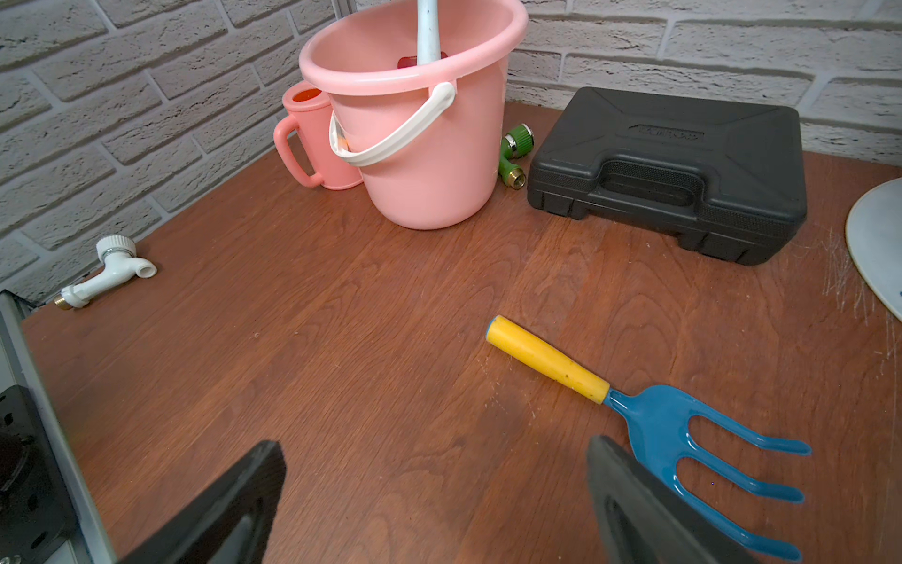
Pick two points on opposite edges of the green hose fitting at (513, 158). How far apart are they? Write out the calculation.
Physical size: about 9.1 cm
Endpoints: (508, 186), (521, 124)
Size in the image = sqrt((521 - 508)^2 + (186 - 124)^2) = 63 px
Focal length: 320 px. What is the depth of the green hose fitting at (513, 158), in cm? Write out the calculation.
Depth = focal length * physical size / size in the image = 320 * 9.1 / 63 = 46.2 cm
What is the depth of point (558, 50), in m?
0.508
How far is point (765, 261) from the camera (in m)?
0.293
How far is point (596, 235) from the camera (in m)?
0.354
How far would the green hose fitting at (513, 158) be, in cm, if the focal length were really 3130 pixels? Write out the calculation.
Depth = focal length * physical size / size in the image = 3130 * 9.1 / 63 = 452.1 cm
